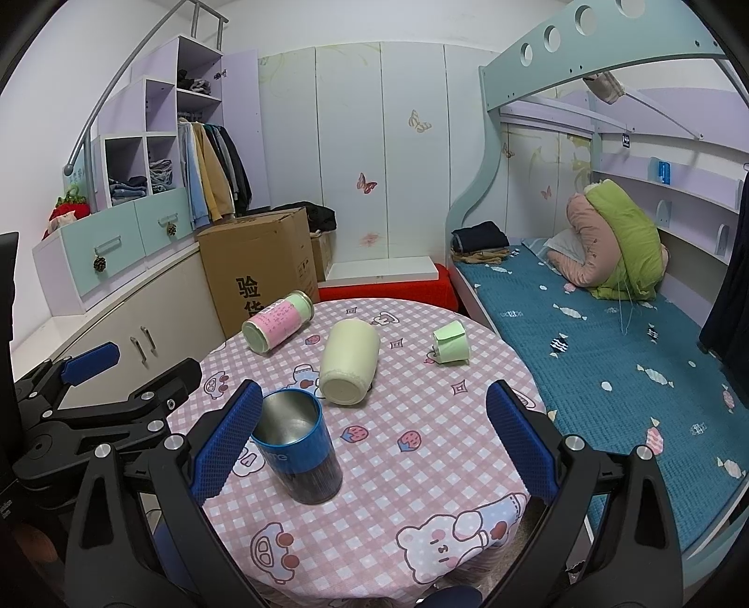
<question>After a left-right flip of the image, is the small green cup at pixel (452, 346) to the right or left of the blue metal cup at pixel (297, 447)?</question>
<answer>left</answer>
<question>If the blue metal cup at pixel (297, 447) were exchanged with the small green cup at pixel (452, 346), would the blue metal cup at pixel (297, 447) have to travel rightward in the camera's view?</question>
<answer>yes</answer>
